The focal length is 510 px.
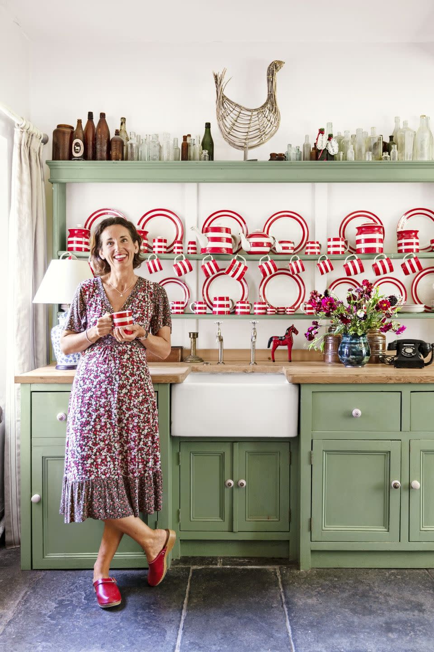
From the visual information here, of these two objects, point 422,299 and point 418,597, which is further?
point 422,299

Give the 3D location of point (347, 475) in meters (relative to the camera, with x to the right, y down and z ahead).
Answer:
(0.63, 0.72, 2.45)

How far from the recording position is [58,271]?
2.69 meters

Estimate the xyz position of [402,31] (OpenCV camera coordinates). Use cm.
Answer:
(113, -180, 309)

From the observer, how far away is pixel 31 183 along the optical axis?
9.71 ft

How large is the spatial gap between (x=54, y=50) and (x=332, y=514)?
3.20 meters

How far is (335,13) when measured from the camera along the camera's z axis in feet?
9.54

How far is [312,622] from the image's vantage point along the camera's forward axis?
6.67 feet

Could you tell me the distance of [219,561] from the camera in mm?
2543

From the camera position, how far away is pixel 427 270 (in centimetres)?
322

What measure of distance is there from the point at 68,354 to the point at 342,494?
1.46 m

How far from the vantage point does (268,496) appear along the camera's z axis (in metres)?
2.57

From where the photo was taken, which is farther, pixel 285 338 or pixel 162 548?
pixel 285 338

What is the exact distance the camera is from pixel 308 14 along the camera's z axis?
2.92m

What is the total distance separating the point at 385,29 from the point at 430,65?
39 centimetres

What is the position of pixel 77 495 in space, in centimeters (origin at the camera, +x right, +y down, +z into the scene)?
(-57, 69, 206)

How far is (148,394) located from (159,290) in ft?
1.56

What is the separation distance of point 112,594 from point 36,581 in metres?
0.46

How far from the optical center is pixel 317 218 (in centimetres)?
321

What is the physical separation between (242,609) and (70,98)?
10.0 ft

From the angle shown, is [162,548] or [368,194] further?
[368,194]
